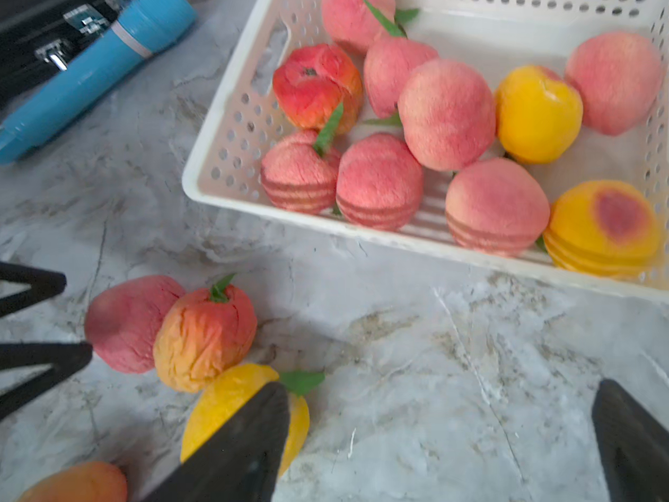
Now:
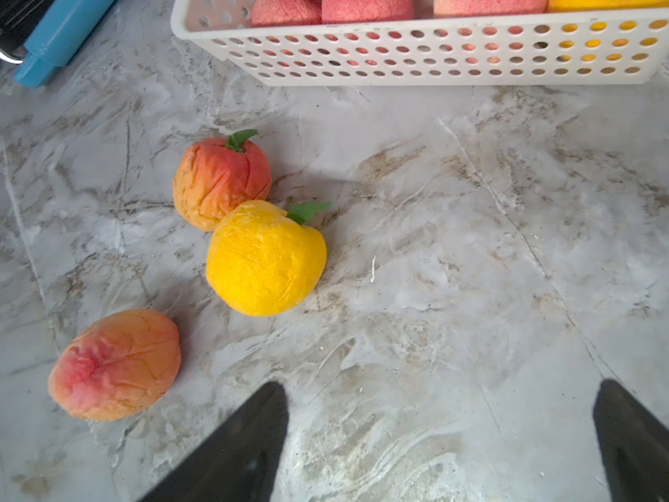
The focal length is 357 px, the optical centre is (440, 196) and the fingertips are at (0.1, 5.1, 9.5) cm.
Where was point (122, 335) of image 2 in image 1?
out of view
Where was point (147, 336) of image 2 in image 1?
out of view
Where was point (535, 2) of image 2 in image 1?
[539, 229]
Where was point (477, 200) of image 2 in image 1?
[463, 385]
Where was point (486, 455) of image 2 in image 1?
out of view
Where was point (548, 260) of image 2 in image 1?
[526, 462]
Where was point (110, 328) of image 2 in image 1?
out of view
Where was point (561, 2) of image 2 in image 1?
[561, 231]
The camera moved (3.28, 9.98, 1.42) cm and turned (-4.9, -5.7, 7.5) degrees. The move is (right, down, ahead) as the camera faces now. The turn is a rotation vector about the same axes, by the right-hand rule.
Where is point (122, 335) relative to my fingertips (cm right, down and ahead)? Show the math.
Match in image 1: out of view, so can't triangulate
Estimated depth ≈ 23.9 cm
Right of the camera ≈ -21.4 cm
Down from the camera ≈ 8.7 cm
Offset = (right, down, depth) - fingertips = (-21.4, 8.7, 23.9) - (0.1, 5.1, 9.5) = (-21.5, 3.6, 14.4) cm
Is that point where the fingertips would close? no
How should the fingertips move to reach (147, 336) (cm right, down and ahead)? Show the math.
Match in image 1: out of view, so can't triangulate
Estimated depth ≈ 25.2 cm
Right of the camera ≈ -20.7 cm
Down from the camera ≈ 9.2 cm
Offset = (right, down, depth) - fingertips = (-20.7, 9.2, 25.2) - (0.1, 5.1, 9.5) = (-20.8, 4.1, 15.7) cm
Is that point where the fingertips would close? no
